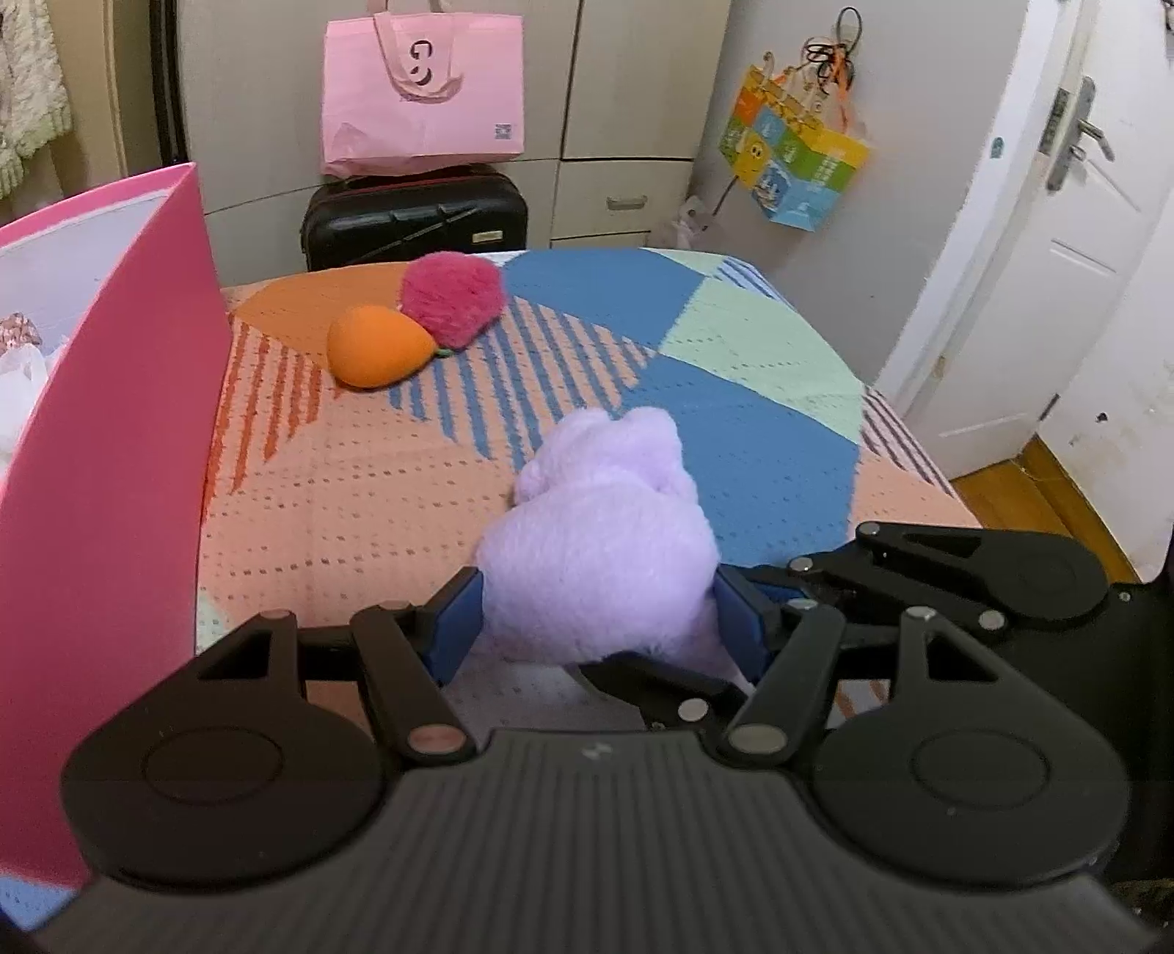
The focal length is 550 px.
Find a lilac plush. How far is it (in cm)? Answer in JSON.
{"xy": [601, 561], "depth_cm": 14.4}
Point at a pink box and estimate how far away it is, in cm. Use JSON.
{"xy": [132, 494], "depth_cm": 12.5}
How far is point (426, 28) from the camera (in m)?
0.629
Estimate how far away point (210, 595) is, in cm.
16.6
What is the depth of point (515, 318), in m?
0.313
